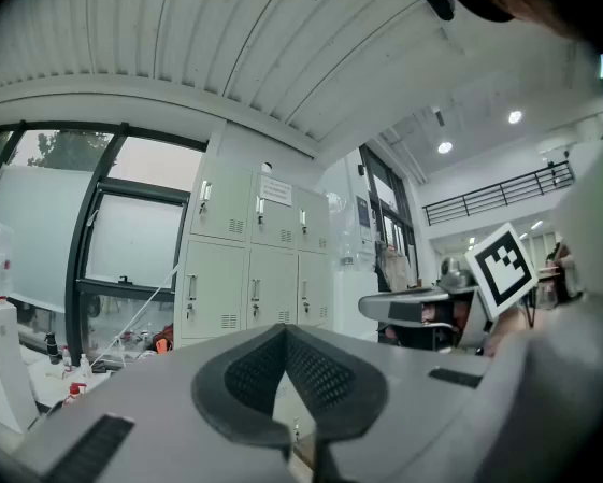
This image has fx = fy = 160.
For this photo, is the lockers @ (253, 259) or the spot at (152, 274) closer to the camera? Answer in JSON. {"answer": "lockers @ (253, 259)"}
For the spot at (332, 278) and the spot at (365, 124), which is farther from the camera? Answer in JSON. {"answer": "spot at (365, 124)"}
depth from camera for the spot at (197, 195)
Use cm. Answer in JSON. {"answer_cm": 65.7}
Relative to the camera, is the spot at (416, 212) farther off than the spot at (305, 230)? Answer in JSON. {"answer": true}
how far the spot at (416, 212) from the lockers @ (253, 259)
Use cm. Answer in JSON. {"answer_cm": 601.4}
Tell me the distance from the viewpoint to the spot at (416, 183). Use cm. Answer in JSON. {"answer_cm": 565.1}
